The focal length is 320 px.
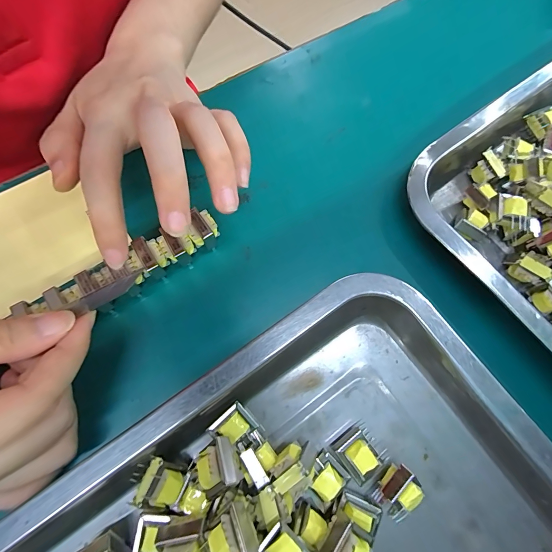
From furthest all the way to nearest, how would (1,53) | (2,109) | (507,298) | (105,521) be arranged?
1. (2,109)
2. (1,53)
3. (507,298)
4. (105,521)

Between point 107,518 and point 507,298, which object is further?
point 507,298

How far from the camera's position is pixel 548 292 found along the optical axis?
17.8 centimetres

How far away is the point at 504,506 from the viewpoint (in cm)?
16.1

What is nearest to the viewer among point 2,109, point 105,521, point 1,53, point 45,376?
point 45,376

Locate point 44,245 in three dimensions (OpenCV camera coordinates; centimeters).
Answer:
(-13.8, -1.8, 19.4)

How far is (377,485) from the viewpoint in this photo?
0.156 meters

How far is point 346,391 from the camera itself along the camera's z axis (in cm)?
17.6

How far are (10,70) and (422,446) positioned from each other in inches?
13.13

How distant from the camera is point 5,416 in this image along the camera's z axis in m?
0.115

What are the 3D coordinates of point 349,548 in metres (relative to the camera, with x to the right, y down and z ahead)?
(0.029, 0.107, 0.128)

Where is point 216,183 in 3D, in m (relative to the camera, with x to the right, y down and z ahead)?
(-0.028, -0.043, 0.153)

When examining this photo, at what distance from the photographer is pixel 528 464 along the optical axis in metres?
0.156

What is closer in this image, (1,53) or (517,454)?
(517,454)

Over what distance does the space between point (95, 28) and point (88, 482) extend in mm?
270

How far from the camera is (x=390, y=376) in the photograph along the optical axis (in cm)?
18.0

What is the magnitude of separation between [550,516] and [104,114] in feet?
0.968

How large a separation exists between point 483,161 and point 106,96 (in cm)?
22.5

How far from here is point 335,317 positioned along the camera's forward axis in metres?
0.177

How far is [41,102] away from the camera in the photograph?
0.233m

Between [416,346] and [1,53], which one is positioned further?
[1,53]

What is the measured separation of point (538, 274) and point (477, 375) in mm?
75

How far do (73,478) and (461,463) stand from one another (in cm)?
18.6
